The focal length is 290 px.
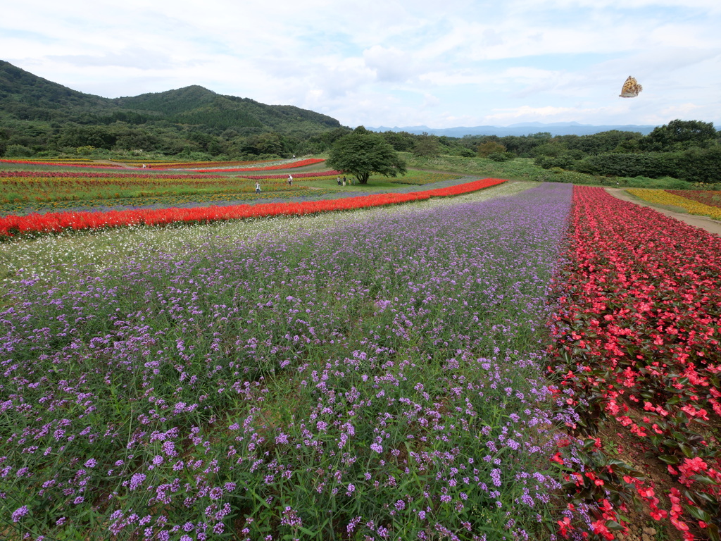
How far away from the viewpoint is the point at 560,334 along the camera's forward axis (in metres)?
4.30

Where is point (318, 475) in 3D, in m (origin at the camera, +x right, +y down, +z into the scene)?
(-0.30, 1.47, 2.05)

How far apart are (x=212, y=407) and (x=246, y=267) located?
11.5 ft

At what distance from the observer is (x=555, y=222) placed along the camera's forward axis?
1303cm

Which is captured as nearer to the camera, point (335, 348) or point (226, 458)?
point (226, 458)

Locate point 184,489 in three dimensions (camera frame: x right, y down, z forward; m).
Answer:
(-1.23, 1.54, 2.01)

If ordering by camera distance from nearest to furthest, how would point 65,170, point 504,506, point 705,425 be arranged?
1. point 504,506
2. point 705,425
3. point 65,170

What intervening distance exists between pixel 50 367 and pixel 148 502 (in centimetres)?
265

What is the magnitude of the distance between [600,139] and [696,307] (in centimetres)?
9940

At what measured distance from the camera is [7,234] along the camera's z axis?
30.5ft

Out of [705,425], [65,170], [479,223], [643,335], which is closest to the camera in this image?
[705,425]

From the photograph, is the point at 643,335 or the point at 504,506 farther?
the point at 643,335

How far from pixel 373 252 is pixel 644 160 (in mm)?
67819

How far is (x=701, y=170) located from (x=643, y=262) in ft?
203

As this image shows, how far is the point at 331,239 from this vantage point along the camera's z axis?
8.34 meters

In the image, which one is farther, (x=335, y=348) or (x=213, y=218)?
(x=213, y=218)

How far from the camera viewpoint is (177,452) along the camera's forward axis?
2359 millimetres

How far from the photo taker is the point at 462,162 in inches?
2411

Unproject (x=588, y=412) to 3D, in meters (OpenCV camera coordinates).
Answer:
(2.53, 1.58, 3.19)

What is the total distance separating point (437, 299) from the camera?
4.74 meters

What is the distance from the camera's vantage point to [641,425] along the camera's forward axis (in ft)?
10.8

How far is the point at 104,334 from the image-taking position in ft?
12.7

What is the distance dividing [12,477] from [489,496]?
3416 mm
